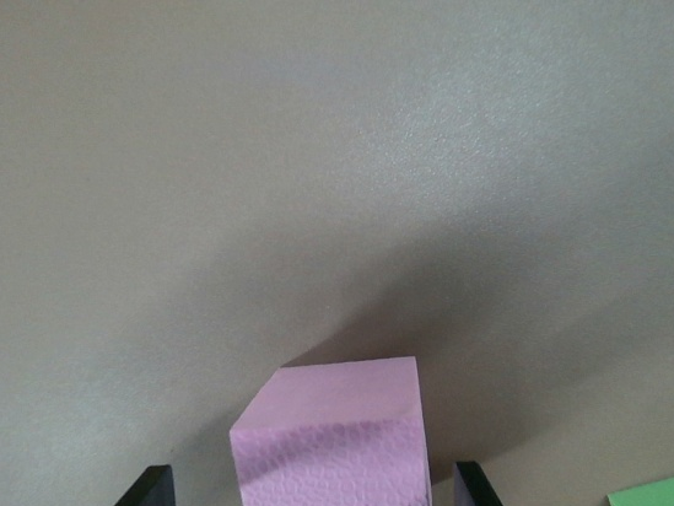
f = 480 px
From the wrist camera view, how far is the pale pink block at (333, 493) from the fingertips in centimetres? -> 2.2cm
